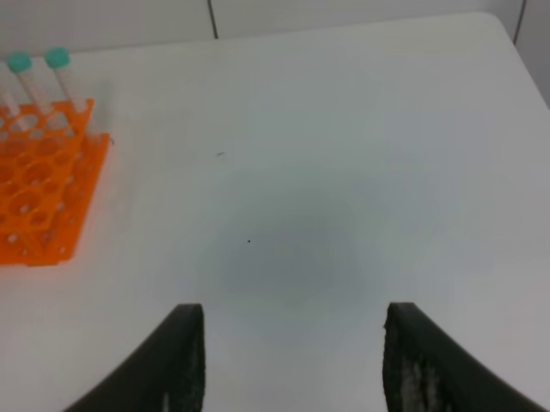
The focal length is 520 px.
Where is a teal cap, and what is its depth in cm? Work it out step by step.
Location: (56, 57)
Edges: (46, 61), (68, 54)
Span in pixels = √((68 − 46)² + (61 − 54)²) = 23 px
Actual span ≈ 2.1 cm
Distance from the camera = focal length × actual span / span in pixels = 520 × 2.1 / 23 = 47.5 cm
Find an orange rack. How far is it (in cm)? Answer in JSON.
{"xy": [50, 167], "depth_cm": 47.5}
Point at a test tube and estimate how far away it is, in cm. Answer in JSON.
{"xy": [20, 63], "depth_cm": 47.9}
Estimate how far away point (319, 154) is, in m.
0.523
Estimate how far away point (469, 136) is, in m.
0.518
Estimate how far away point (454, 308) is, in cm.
40.0
